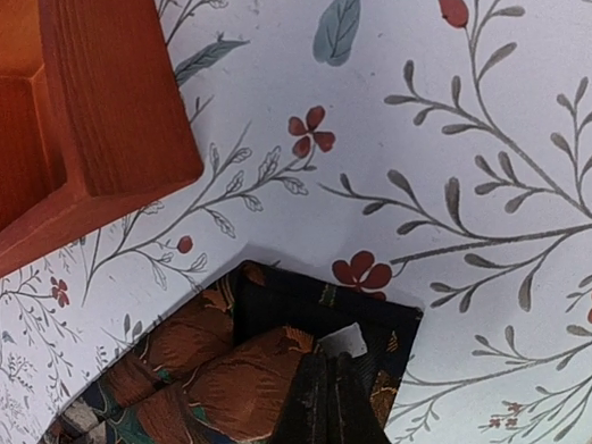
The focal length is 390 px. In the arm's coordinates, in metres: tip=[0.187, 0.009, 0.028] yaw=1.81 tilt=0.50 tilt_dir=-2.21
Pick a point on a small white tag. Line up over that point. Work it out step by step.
Small white tag: pixel (344, 340)
Where the gripper would land: (345, 339)
Error right in the picture ≈ 0.000 m
Error up in the picture ≈ 0.000 m
Picture right, in the arm's axes = (cos(yaw), sin(yaw)) = (cos(1.81), sin(1.81)) = (-0.237, 0.972)
Picture up, in the arm's axes = (-sin(yaw), cos(yaw)) = (-0.972, -0.237)
Move = error right × picture right + error up × picture up = 0.000 × (-0.237, 0.972) + 0.000 × (-0.972, -0.237) = (0.000, 0.000) m
New position = tip + move = (0.187, 0.009) + (0.000, 0.000) = (0.187, 0.009) m
Distance to move = √(0.000² + 0.000²) = 0.000 m
Lined up to begin with (within 0.02 m)? 0.000 < 0.02, so yes
